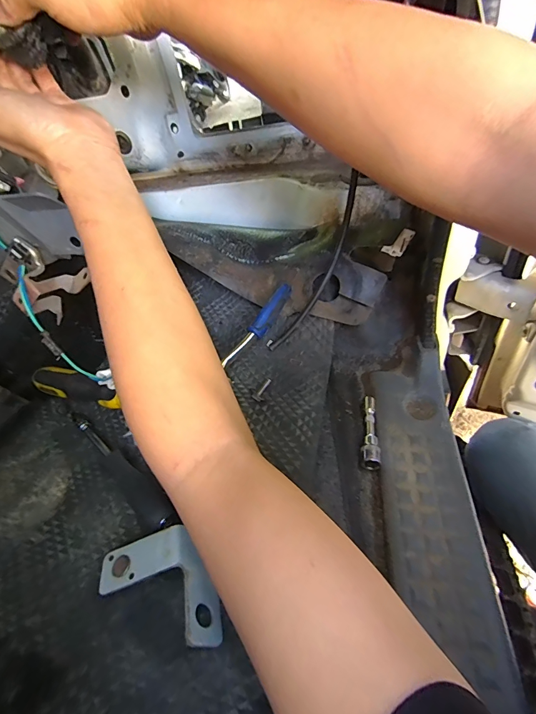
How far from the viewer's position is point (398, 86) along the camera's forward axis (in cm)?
19.8

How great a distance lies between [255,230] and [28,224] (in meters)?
0.230

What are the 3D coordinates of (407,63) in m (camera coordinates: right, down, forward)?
(0.075, -0.157, 0.193)

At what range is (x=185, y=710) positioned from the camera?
7.73 inches

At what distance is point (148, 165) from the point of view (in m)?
0.512

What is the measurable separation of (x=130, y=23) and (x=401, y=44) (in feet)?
0.686

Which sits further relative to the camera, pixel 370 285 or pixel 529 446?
pixel 529 446

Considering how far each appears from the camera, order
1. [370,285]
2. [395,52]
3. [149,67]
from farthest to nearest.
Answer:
[149,67] > [370,285] > [395,52]

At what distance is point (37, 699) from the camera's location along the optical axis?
0.212 metres

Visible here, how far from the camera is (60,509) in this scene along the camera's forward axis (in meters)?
0.305

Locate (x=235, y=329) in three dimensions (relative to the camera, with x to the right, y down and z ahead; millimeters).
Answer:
(-38, -31, 415)

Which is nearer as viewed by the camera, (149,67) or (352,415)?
(352,415)

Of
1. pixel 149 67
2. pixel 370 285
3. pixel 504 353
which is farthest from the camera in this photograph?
pixel 504 353

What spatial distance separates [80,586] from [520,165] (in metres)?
0.377

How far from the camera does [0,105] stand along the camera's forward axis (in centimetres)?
25.8

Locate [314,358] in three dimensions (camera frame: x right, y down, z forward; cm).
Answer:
(4.9, 0.2, 37.7)

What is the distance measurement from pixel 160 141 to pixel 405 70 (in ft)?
1.309

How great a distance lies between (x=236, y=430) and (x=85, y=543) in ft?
0.505

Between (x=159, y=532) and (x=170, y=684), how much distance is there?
84 millimetres

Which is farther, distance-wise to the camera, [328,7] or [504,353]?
[504,353]

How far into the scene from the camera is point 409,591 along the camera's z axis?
235 millimetres

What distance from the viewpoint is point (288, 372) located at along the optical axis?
375mm

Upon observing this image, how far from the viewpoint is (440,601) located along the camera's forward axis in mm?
229
